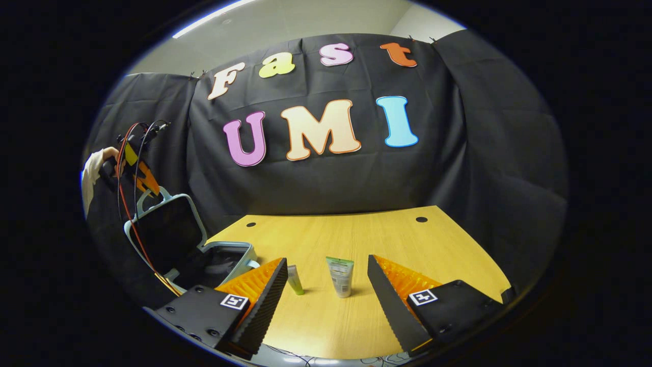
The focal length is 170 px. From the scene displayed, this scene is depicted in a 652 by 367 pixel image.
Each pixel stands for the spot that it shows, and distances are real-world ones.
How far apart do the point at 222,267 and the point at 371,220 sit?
2.180 feet

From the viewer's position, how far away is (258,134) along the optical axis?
0.770m

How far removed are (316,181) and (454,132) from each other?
0.816 metres

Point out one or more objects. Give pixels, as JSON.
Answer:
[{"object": "pale wall", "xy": [316, 20]}, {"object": "light wooden desk", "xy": [356, 316]}]

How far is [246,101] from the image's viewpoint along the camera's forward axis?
753 millimetres

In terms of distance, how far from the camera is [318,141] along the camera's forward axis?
0.767m

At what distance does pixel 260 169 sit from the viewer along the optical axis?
2.742 feet

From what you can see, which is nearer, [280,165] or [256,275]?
[256,275]

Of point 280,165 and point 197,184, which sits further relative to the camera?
point 197,184

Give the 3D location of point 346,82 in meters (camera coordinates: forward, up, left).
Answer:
(0.683, 0.637, -0.107)

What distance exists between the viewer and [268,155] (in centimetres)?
81.0

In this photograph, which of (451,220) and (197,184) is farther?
(197,184)

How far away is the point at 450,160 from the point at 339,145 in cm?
61.3

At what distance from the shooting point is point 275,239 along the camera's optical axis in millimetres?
648

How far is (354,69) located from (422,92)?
1.303 ft

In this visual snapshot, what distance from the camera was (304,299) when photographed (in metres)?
0.322

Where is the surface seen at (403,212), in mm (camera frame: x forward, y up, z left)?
(748, -134, -389)

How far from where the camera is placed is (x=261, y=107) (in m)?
0.755
